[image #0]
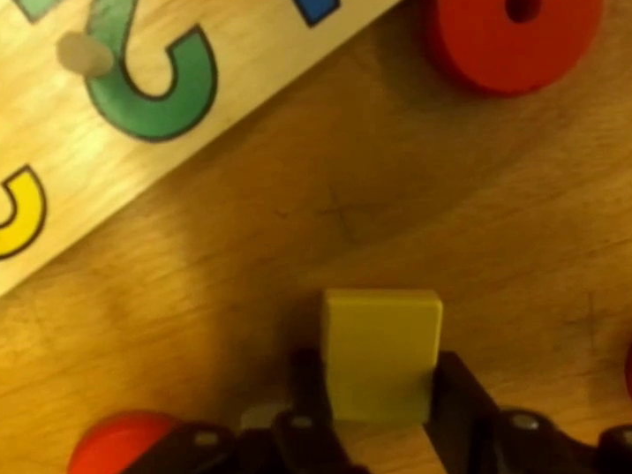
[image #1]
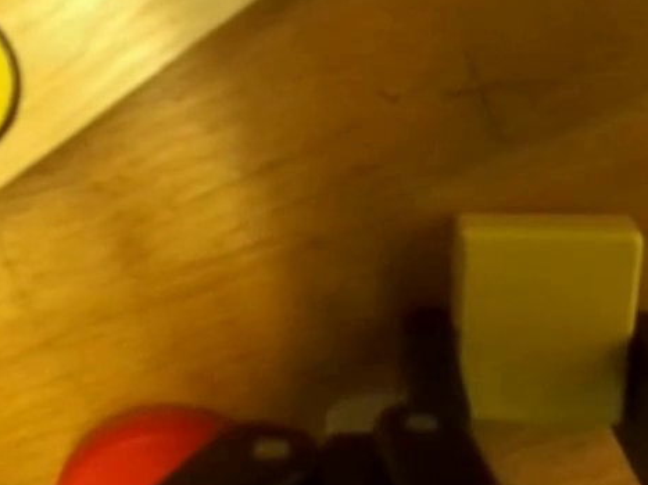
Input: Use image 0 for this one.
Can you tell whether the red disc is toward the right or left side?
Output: Left
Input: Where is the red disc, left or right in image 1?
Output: Left
